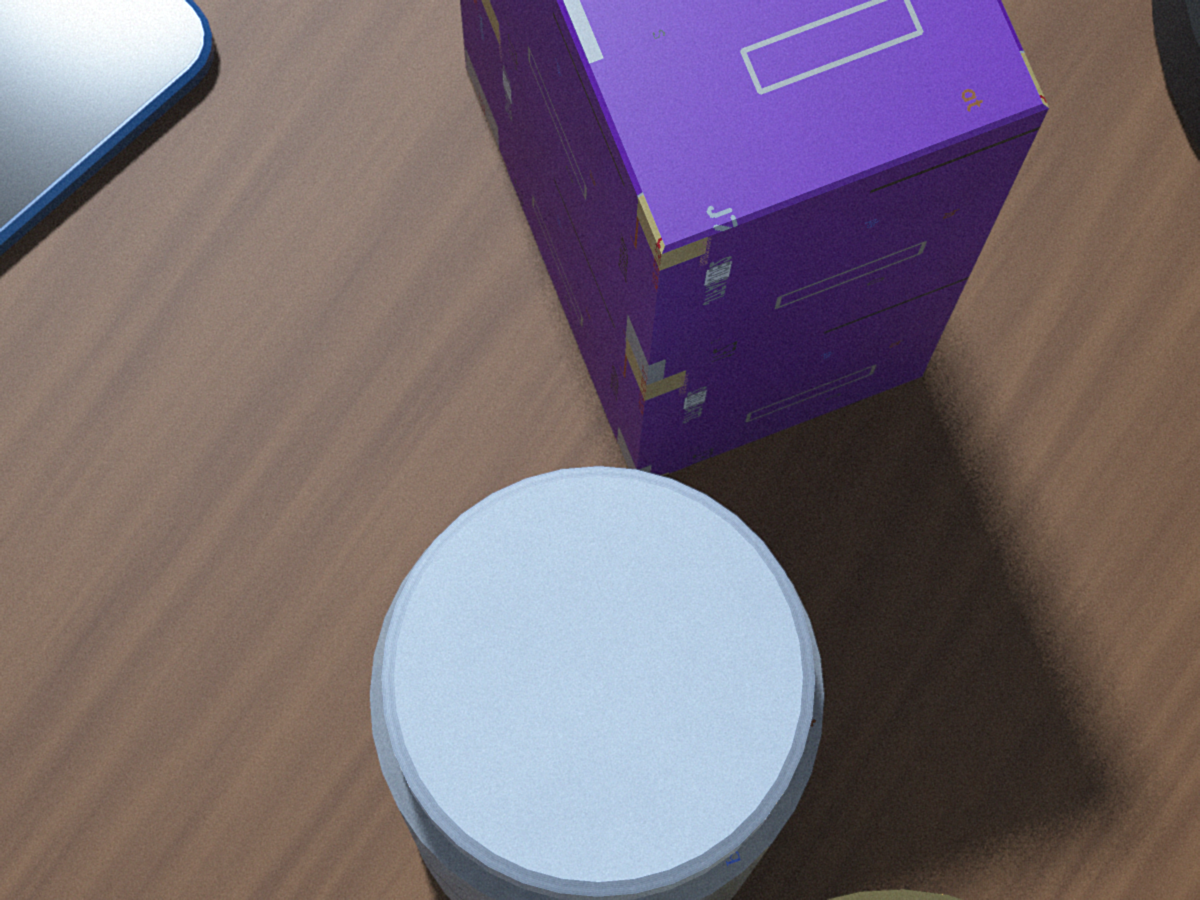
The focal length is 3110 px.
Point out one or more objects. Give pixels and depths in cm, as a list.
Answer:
- jar (596,694): 46.4 cm

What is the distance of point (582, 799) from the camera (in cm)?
46.1

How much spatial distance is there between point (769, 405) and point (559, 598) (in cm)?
12.0

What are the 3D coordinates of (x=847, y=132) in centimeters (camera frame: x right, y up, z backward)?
(3.6, 4.6, -44.8)

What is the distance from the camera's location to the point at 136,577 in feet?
1.961

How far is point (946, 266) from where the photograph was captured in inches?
20.59

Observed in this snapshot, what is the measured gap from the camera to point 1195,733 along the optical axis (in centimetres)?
59.4

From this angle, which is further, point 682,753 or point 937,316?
point 937,316

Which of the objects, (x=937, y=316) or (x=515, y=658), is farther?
(x=937, y=316)

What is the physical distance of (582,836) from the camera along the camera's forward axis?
46.0 cm

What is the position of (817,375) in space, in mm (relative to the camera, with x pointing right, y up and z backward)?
(40, 14, -568)

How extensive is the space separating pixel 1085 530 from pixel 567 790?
0.577 feet

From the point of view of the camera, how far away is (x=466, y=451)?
0.604 m

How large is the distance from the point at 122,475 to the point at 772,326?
0.151 m

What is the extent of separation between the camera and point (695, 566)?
1.537 feet

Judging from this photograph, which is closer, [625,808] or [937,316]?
[625,808]

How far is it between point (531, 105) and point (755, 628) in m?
0.114

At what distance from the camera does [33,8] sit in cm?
61.4
